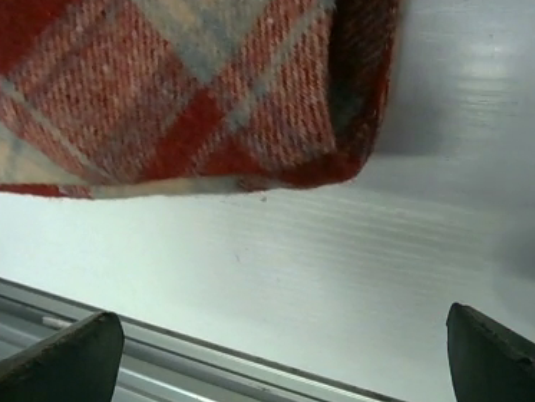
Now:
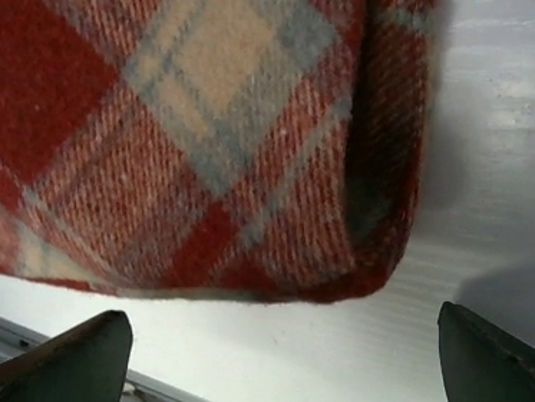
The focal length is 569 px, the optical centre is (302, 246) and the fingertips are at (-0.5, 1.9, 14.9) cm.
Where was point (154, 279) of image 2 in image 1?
[134, 170]
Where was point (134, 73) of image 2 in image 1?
out of view
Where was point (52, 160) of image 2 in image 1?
[30, 49]
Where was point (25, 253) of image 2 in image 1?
out of view
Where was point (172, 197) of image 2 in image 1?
[157, 86]
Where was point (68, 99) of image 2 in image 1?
out of view
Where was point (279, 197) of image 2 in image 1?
[266, 82]
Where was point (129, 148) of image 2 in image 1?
[112, 39]
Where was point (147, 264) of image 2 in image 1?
[128, 155]
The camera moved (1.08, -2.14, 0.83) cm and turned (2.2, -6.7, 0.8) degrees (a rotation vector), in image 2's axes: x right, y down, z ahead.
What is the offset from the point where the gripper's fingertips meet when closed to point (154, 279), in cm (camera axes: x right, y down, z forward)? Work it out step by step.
Match in image 1: (134, 170)
Lens distortion: small
With the camera's turn undone = (134, 170) rotated by (-2.2, 6.7, -0.8) degrees = (204, 196)
Disparity in y = 196 - 279 = -83 px
Pixels from centre = 196 - 246 = -50 px
Depth = (focal length · move down - pixels from centre · move ahead) / disparity = (569 · (-2.14) - (-50) · 0.83) / (-83) = (-1217.66 - (-41.5)) / (-83) = -1176.16 / (-83) = 14.2 cm
Right of the camera = (x - centre x) · depth / focal length = (154 - 302) · 14.2 / 569 = -3.7 cm
Down from the camera = (y - centre y) · depth / focal length = (279 - 246) · 14.2 / 569 = 0.8 cm
From the fingertips = (right, down, depth) - fingertips = (-3.7, 0.8, 14.2) - (-0.5, 1.9, 14.9) = (-3.2, -1.1, -0.7) cm
Between the fingers? maybe
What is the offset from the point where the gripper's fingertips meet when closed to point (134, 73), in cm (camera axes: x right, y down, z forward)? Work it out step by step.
Match in image 1: out of view, so can't triangulate
Estimated depth ≈ 13.1 cm
Right of the camera = (x - centre x) · depth / focal length = (134 - 302) · 13.1 / 569 = -3.9 cm
Down from the camera = (y - centre y) · depth / focal length = (73 - 246) · 13.1 / 569 = -4.0 cm
From the fingertips = (right, down, depth) - fingertips = (-3.9, -4.0, 13.1) - (-0.5, 1.9, 14.9) = (-3.4, -5.9, -1.8) cm
Between the fingers? no
